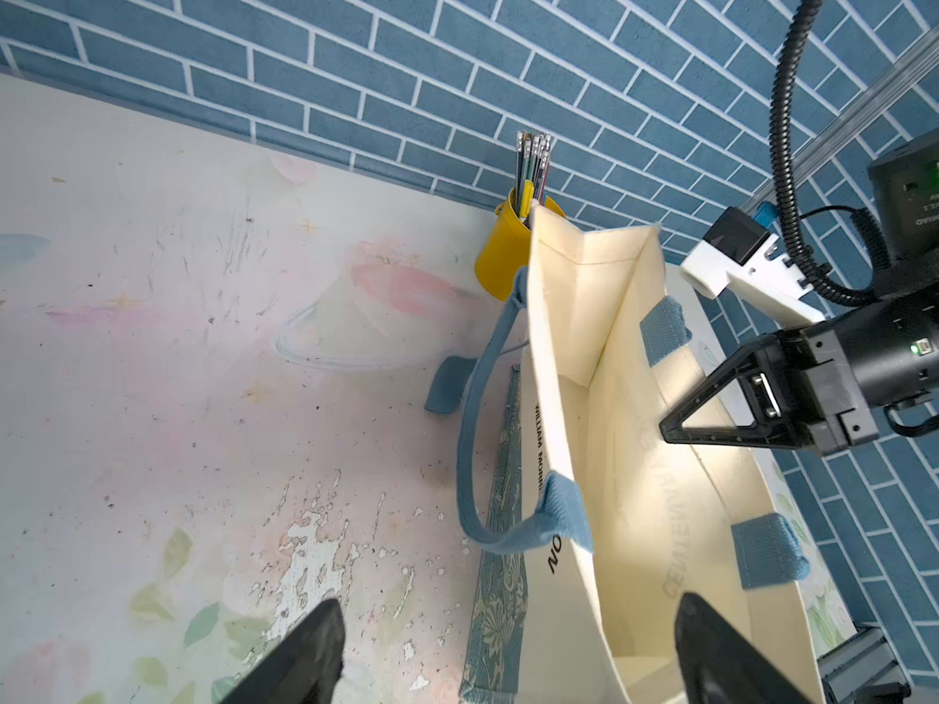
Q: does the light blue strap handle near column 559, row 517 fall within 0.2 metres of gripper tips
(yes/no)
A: yes
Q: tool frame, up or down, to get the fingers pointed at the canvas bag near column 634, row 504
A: down
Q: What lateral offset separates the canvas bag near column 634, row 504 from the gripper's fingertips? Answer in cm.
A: 9.8 centimetres to the right
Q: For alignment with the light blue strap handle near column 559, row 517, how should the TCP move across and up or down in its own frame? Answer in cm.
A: 2.0 centimetres to the right, 3.1 centimetres down
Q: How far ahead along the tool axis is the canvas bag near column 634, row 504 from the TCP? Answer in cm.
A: 17.2 centimetres
